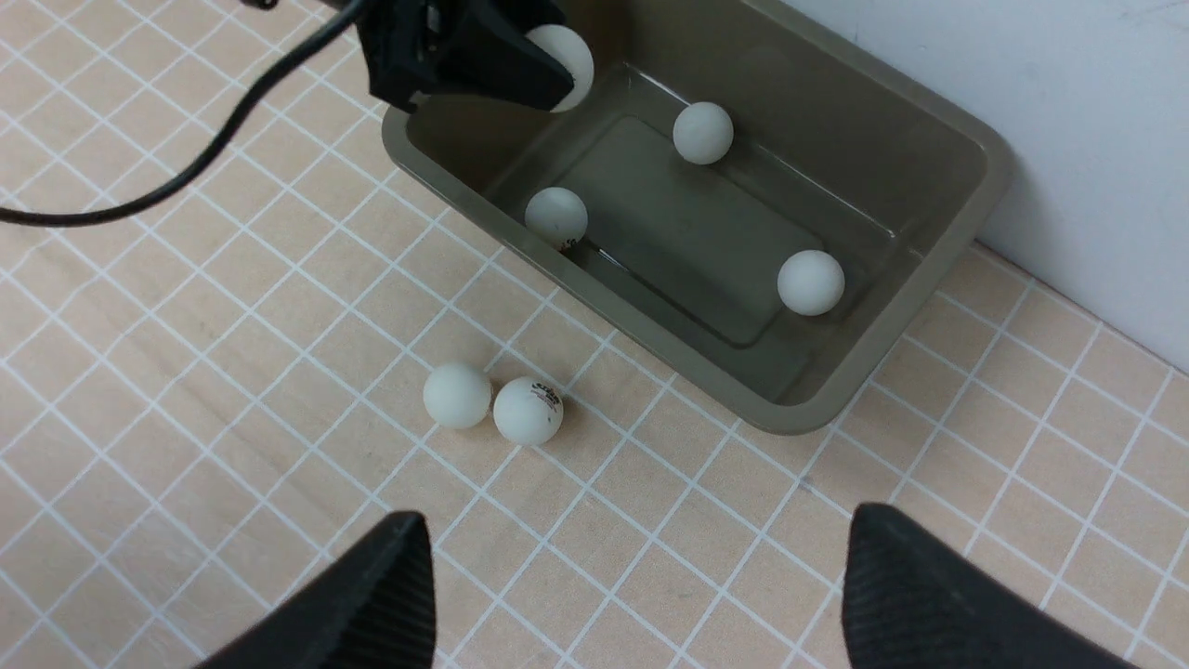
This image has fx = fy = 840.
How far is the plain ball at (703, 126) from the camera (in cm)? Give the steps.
Physical size ≈ 3.9 cm
Opposite edges: (703, 102), (703, 163)
Size in the image = 163 − 102 = 61 px
Distance = focal length × physical size ÷ size in the image = 840 × 3.9 ÷ 61 = 53.7 cm
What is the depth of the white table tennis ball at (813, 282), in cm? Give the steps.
Physical size ≈ 4.0 cm
Opposite edges: (777, 282), (844, 282)
Size in the image = 844 − 777 = 67 px
Distance = focal length × physical size ÷ size in the image = 840 × 4.0 ÷ 67 = 50.1 cm
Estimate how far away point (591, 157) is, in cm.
58.5
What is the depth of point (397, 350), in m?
0.526
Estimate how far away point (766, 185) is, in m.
0.577
